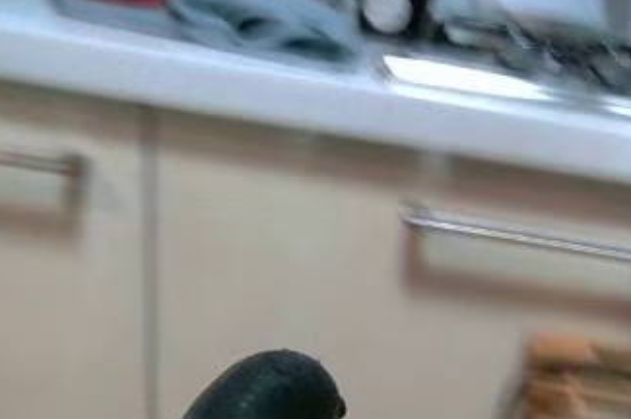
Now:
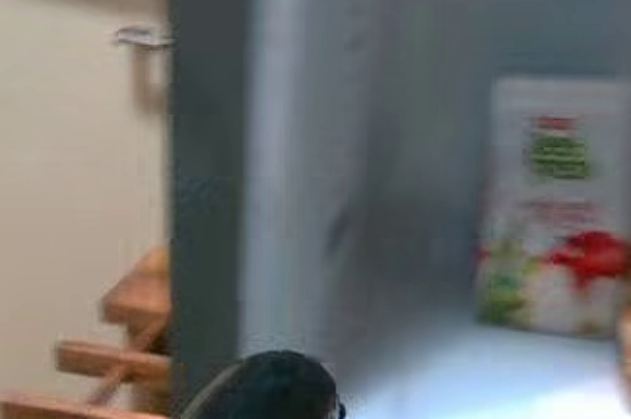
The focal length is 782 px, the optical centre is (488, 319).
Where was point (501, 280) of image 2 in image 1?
out of view
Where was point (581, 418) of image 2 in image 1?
out of view
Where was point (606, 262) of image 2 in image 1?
out of view
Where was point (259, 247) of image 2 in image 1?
out of view
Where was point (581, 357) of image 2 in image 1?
out of view
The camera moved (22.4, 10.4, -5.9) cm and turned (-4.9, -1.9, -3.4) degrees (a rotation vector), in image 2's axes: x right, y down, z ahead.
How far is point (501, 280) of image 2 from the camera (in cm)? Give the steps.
In image 1: out of view, so can't triangulate
Estimated depth ≈ 37.0 cm
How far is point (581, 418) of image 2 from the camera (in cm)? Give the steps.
In image 1: out of view, so can't triangulate
Estimated depth ≈ 33.0 cm
